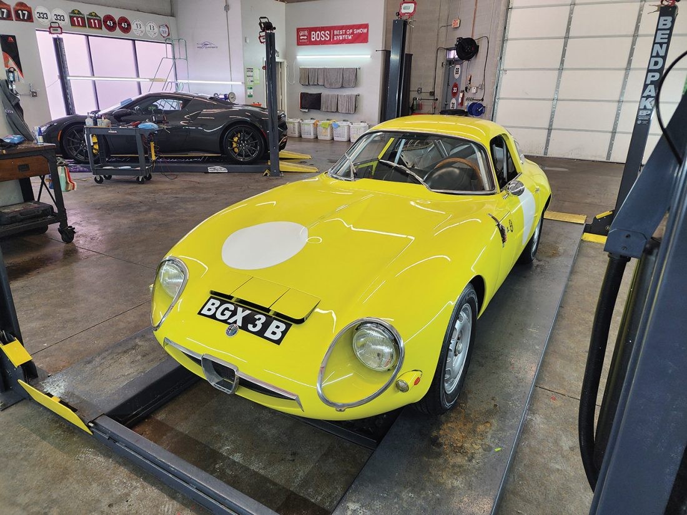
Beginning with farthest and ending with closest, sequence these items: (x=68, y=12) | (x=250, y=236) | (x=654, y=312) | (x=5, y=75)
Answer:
(x=68, y=12) → (x=5, y=75) → (x=250, y=236) → (x=654, y=312)

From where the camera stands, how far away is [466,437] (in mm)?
2023

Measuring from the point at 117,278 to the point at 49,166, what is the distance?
60.7 inches

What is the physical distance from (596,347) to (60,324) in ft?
10.6

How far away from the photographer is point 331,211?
2.65 m

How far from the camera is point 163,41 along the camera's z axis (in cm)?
1478

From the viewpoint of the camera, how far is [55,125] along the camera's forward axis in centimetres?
810

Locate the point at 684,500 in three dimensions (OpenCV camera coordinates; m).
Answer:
(0.70, 0.50, 0.92)

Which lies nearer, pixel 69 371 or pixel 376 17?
pixel 69 371

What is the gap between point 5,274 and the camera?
2242 mm

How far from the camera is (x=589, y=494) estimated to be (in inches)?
73.2

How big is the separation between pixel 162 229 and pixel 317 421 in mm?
3760

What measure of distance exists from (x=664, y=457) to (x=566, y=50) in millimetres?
12702

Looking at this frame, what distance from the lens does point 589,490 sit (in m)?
1.89

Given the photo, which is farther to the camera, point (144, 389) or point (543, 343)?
point (543, 343)

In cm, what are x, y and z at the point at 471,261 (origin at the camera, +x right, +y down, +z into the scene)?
(60, 2, 213)

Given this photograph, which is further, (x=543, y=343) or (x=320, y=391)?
(x=543, y=343)

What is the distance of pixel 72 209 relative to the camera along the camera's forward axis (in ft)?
19.8

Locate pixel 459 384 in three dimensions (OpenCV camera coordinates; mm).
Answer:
(572, 626, 2225)

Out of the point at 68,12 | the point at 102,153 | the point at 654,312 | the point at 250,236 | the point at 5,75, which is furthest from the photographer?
the point at 68,12

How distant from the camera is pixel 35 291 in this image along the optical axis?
357 centimetres

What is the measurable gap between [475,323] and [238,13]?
14.3m

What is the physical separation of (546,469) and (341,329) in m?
1.13
